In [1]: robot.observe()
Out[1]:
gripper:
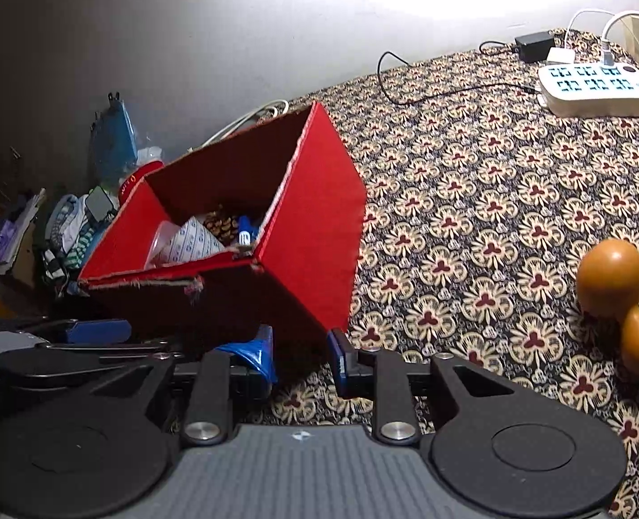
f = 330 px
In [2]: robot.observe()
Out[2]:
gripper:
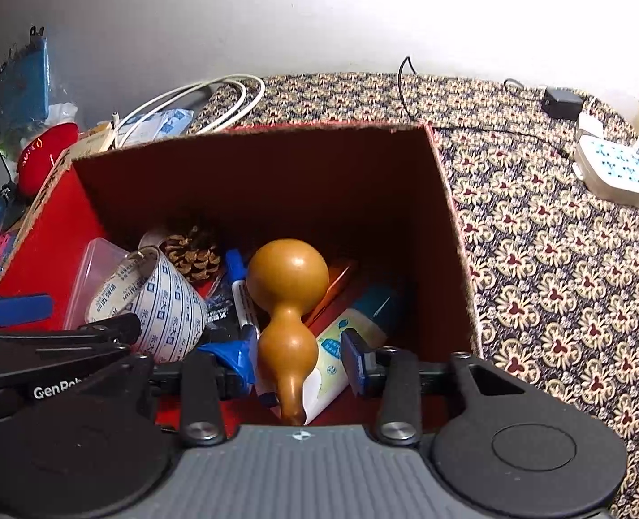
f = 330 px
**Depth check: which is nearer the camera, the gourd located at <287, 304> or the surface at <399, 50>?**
The closer one is the gourd located at <287, 304>.

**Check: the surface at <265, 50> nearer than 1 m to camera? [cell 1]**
Yes

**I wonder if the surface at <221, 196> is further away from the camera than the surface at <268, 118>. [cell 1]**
No

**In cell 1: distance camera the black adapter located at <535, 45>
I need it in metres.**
The camera is 0.357 m from the black adapter located at <535, 45>.

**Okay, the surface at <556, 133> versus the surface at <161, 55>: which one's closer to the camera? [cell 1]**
Going with the surface at <556, 133>.

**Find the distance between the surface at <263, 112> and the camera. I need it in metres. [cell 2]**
I'd say 0.446 m.

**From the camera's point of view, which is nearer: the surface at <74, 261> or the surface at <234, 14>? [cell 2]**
The surface at <74, 261> is the nearer one.

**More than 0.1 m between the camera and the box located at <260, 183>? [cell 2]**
Yes

